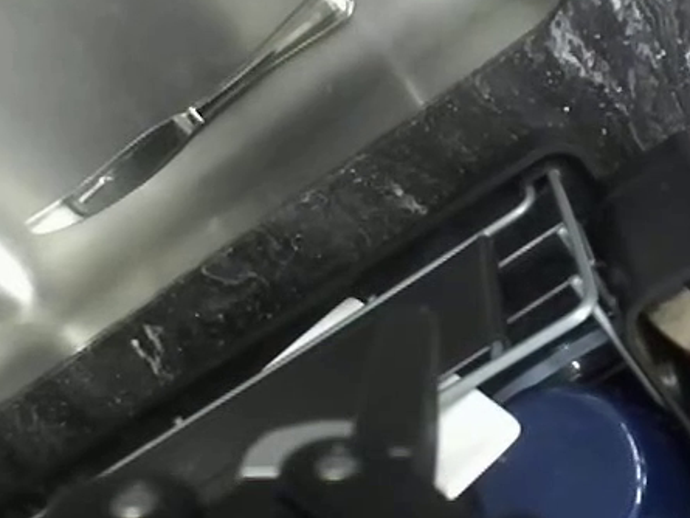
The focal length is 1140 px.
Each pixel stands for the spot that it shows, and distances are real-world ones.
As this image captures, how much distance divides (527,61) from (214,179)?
0.728 feet

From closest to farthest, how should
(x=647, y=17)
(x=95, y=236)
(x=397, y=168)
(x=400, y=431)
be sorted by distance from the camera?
(x=400, y=431) < (x=647, y=17) < (x=397, y=168) < (x=95, y=236)

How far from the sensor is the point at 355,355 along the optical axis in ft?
1.434

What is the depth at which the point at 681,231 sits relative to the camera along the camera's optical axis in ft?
1.213

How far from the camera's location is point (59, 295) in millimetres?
692

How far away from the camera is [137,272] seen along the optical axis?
0.665 m

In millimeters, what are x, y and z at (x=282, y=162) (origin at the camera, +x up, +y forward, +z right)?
(52, 621, -31)

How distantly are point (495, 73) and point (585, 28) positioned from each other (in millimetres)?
44

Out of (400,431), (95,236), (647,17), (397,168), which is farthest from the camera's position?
(95,236)

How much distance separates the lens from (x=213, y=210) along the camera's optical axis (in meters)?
0.647

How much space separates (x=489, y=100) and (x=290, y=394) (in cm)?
15.5

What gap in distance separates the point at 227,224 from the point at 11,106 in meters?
0.153

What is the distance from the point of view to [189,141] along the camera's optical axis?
650 mm

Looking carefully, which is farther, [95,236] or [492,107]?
[95,236]

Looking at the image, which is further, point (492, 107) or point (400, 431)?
point (492, 107)

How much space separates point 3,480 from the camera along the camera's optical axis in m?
0.611

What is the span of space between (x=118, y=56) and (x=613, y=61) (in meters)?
0.284

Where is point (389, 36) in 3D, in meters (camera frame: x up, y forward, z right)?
(0.116, 0.596, 0.024)

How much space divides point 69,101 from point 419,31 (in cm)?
20.2

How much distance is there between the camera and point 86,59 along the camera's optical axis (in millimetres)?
645

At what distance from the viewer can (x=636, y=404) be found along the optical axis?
0.375 m

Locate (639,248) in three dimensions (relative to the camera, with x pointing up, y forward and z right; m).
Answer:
(0.003, 0.379, 0.100)

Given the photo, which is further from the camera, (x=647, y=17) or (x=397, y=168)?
(x=397, y=168)
